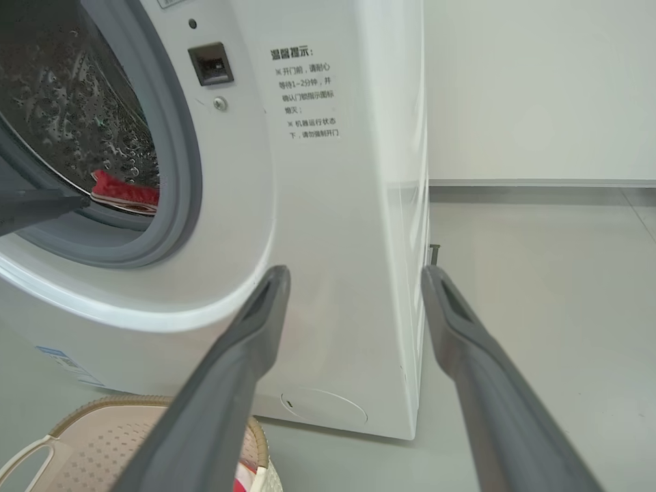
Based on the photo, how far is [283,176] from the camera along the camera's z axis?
0.656 feet

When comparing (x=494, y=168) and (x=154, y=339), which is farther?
(x=494, y=168)

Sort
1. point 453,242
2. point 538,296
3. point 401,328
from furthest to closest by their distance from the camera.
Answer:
point 453,242, point 538,296, point 401,328

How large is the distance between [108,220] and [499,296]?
59.7 centimetres

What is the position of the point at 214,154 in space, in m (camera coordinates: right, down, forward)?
(-0.075, -0.061, 0.224)

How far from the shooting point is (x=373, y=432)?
0.406 metres

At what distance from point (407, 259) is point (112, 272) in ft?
0.980

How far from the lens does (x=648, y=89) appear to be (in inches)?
21.50

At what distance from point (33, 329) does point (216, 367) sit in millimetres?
551

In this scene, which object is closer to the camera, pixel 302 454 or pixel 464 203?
pixel 302 454

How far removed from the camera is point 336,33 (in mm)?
146

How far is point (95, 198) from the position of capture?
382 mm

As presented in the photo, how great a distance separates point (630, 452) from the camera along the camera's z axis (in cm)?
36.7

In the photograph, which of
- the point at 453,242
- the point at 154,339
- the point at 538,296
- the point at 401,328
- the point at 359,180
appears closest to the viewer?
the point at 359,180

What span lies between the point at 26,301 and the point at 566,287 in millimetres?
803

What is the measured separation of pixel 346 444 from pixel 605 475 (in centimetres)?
30.3

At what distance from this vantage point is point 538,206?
754 millimetres

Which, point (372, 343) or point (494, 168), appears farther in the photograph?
point (494, 168)

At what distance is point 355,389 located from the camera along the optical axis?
0.345m

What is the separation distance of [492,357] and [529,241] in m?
0.714

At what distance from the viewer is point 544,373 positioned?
46.2cm

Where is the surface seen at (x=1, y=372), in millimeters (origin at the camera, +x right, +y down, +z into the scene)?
(-653, 253, 664)

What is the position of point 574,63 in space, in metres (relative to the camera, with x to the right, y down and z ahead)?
(0.434, -0.323, 0.557)
